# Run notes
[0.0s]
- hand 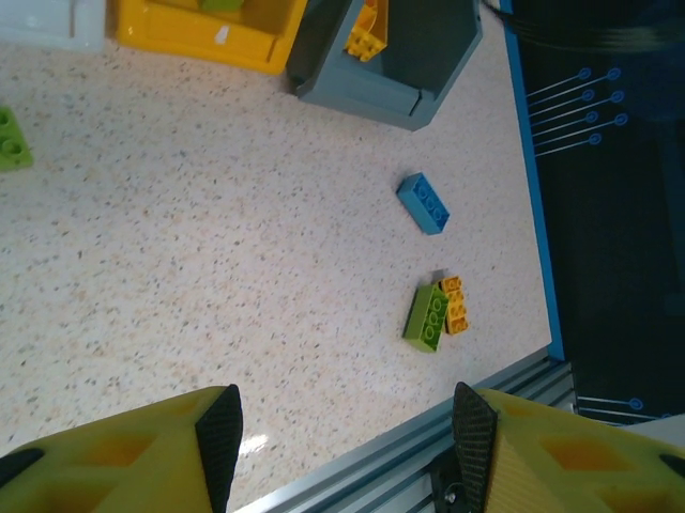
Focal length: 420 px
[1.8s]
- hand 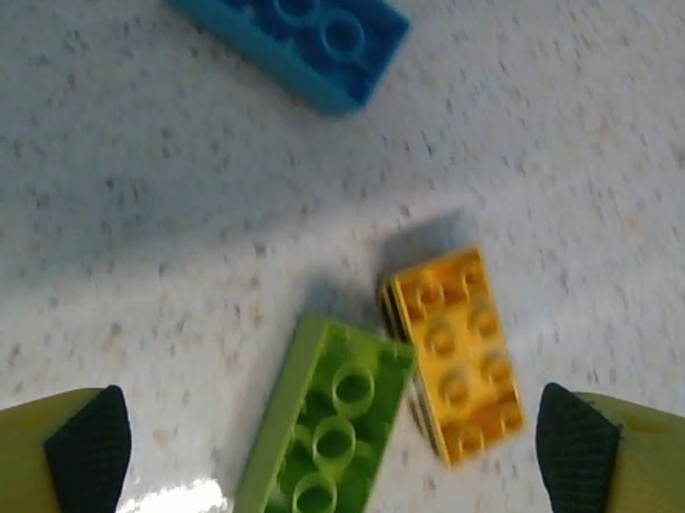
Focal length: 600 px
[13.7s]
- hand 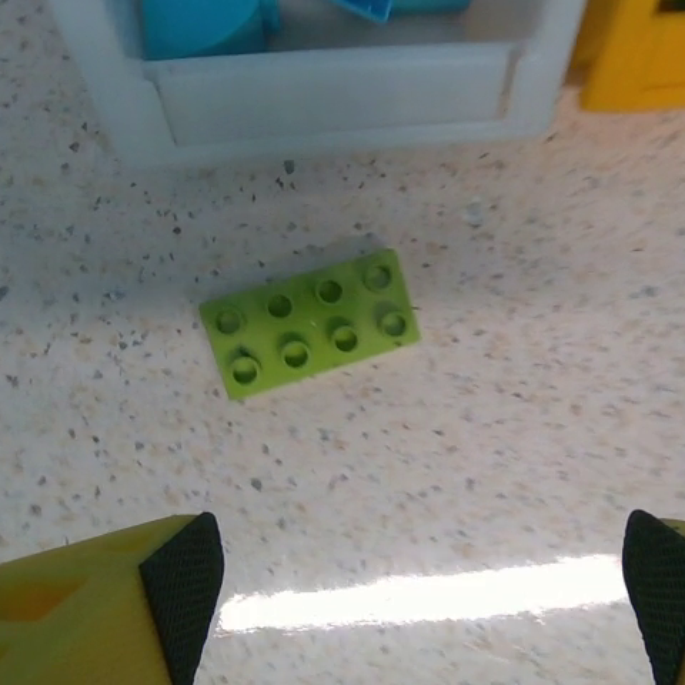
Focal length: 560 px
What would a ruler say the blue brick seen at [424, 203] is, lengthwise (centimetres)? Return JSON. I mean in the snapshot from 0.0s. {"value_cm": 7}
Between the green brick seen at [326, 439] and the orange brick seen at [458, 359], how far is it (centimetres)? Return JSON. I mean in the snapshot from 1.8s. {"value_cm": 5}
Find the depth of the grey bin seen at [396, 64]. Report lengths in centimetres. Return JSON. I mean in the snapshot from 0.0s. {"value_cm": 45}
